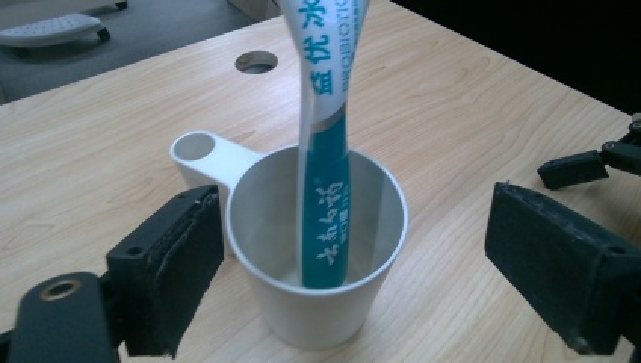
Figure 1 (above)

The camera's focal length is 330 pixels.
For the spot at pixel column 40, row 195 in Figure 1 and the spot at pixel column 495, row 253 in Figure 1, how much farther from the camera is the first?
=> 16.5cm.
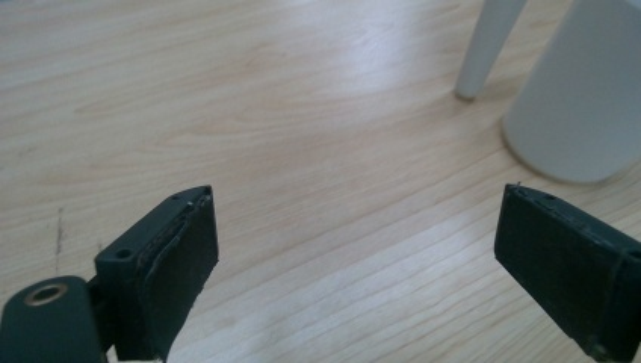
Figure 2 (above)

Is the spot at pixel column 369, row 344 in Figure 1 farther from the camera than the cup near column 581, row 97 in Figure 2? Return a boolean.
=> True
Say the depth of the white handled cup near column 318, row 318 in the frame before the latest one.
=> 13.6cm.
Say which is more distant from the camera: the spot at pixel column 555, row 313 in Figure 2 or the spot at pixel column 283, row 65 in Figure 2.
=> The spot at pixel column 283, row 65 in Figure 2.
